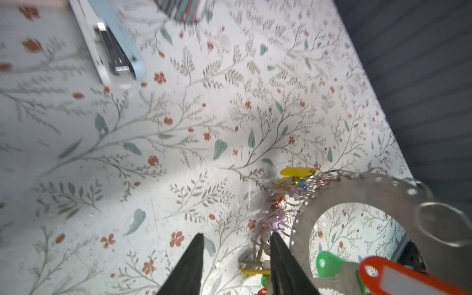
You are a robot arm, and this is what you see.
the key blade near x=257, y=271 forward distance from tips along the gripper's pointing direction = 0.06 m.
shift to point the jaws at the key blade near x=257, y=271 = Right by 0.03 m, down by 0.14 m.
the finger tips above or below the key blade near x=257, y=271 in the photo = Above.
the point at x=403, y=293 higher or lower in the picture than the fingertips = Lower.
